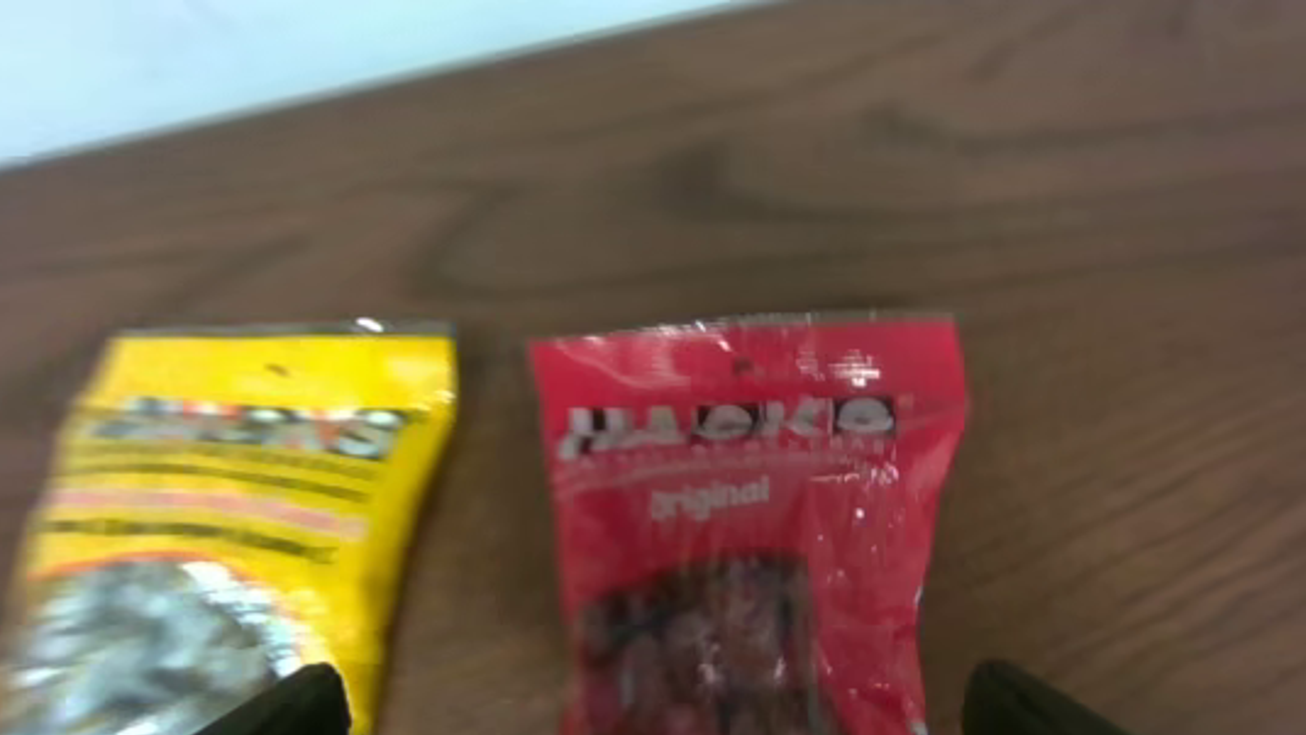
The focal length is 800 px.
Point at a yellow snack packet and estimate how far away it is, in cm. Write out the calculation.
Pixel: (252, 438)
Endpoints: (25, 545), (376, 686)
Apparent span = √((376 − 25)² + (686 − 545)²) = 378 px
Real span ≈ 10.0 cm
Distance from the camera = focal length × real span / apparent span = 800 × 10.0 / 378 = 21.2 cm
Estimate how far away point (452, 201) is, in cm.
27.7
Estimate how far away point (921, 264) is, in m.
0.256
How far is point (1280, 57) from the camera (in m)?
0.283
